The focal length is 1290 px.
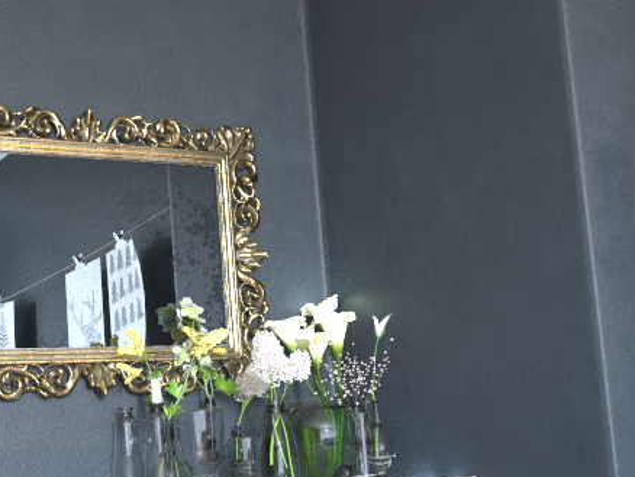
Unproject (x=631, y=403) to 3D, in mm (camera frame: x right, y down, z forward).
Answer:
(704, 371, 2882)

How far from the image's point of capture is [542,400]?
119 inches

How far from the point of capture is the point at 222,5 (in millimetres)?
3842

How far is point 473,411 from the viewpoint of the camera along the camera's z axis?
3238 mm

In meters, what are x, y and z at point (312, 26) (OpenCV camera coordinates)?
(-0.02, -0.64, 3.96)

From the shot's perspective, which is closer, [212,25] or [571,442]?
[571,442]

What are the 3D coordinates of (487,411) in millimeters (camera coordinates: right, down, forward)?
(424, 430, 3189)

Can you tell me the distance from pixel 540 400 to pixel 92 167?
1.35m

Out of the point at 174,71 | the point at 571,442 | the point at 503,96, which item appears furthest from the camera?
the point at 174,71

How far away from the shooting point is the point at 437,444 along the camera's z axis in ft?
11.0

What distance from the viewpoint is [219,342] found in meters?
3.58

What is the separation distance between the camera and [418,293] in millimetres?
3451

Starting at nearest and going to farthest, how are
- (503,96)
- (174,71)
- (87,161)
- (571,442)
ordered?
1. (571,442)
2. (503,96)
3. (87,161)
4. (174,71)

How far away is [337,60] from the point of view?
3.83m

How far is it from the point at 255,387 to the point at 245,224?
0.51 m

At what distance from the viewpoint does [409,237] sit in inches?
138

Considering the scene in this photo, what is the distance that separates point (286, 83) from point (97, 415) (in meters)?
1.18

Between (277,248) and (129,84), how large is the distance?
0.63 m

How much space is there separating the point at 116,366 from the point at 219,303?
40 cm

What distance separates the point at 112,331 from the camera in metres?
3.42

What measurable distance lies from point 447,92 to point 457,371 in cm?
73

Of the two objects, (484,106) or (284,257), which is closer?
(484,106)

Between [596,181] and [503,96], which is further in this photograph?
[503,96]
